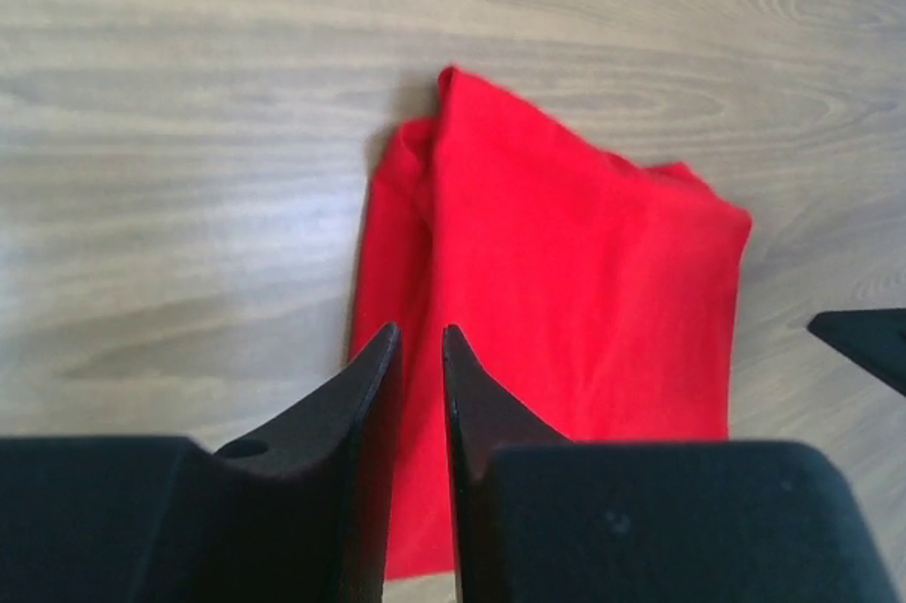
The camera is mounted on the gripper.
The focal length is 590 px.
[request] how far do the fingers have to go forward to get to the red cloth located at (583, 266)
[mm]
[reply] ~105 millimetres
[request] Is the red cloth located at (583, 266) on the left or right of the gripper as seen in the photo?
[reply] right
